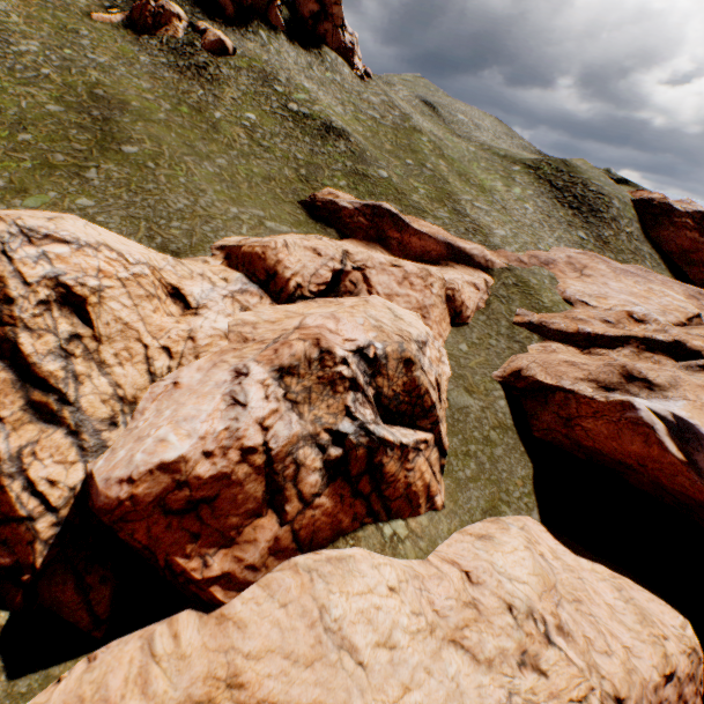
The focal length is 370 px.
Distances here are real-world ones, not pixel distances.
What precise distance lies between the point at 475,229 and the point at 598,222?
22381mm

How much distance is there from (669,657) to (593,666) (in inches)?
177

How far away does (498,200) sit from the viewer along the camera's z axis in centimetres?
4509

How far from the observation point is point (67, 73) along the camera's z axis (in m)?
31.7

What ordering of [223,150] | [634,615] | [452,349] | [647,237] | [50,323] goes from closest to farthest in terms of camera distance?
[50,323], [634,615], [452,349], [223,150], [647,237]

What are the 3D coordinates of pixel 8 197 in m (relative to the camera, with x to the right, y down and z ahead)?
(-20.31, -9.18, 22.02)

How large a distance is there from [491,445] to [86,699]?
19934mm

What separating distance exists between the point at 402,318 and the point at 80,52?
40.8m

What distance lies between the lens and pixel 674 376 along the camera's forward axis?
21897 mm

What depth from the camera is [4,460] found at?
1191cm

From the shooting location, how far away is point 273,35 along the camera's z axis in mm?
46321

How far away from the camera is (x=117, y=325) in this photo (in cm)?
1549

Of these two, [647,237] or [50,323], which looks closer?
[50,323]

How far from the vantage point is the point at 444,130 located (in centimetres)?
6531

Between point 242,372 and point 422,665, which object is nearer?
point 422,665

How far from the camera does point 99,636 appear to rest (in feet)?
40.0

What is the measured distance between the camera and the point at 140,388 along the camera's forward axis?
1595cm

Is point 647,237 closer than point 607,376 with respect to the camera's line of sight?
No

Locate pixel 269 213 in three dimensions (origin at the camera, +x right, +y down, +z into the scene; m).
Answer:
(-6.63, -11.23, 29.86)

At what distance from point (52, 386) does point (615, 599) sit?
24.3m

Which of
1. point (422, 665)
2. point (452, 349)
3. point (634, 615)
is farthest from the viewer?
point (452, 349)

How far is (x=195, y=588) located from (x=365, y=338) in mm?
11400

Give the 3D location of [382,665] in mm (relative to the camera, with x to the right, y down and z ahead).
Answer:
(968, 10045, 11971)
